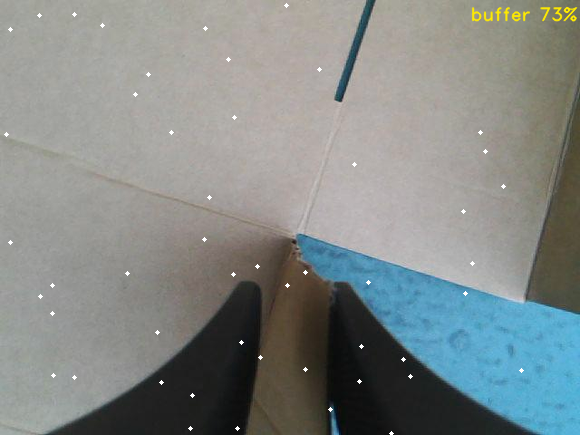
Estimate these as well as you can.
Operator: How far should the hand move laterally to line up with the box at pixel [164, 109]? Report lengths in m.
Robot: 0.052 meters left to line up with the box at pixel [164, 109].
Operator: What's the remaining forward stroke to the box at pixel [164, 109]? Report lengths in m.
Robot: About 0.080 meters, forward only.
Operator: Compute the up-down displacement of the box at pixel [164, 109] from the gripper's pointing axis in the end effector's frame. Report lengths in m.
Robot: Shift 0.042 meters up to line up.
